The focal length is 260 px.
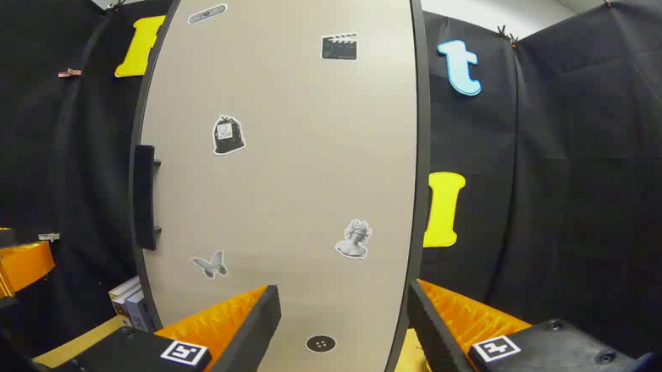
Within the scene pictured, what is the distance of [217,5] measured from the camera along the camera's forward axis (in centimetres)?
21.1

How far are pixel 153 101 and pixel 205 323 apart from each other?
0.27 metres

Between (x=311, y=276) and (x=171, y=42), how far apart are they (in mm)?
357

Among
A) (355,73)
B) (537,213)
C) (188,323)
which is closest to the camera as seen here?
(188,323)

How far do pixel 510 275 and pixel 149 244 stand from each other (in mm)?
944

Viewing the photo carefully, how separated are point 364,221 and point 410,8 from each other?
0.28 meters

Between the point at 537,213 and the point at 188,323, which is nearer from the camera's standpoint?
the point at 188,323

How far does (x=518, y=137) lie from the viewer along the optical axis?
653 millimetres

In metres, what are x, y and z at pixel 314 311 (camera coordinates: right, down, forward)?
(-0.019, 0.158, 0.250)

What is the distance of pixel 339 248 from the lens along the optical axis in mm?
242

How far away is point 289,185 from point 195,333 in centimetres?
17.6

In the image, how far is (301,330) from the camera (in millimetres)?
253

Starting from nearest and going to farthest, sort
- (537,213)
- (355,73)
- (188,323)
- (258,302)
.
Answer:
(188,323) < (258,302) < (355,73) < (537,213)

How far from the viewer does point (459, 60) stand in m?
0.63

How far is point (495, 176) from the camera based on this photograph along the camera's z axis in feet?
2.23

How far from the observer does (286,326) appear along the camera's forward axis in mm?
253

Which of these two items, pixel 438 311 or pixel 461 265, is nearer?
pixel 438 311

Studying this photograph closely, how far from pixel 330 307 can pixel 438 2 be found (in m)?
1.06

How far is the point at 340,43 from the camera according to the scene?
8.64 inches

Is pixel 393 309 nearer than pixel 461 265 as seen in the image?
Yes

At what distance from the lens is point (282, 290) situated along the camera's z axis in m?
0.25

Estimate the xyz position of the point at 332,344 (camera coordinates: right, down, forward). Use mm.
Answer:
(0, 223, 255)

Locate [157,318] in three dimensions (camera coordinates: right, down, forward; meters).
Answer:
(-0.253, 0.221, 0.244)
